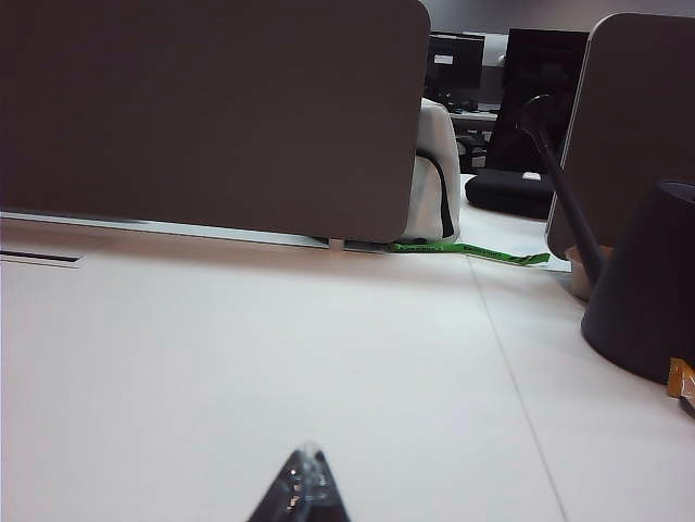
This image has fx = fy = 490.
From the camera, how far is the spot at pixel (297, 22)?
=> Approximately 61.7 cm
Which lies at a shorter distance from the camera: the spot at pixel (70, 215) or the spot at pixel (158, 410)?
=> The spot at pixel (158, 410)
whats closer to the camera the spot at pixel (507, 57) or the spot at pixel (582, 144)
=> The spot at pixel (582, 144)
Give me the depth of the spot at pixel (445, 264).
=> Approximately 71.3 cm
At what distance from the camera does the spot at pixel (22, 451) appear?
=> Approximately 32.8 cm
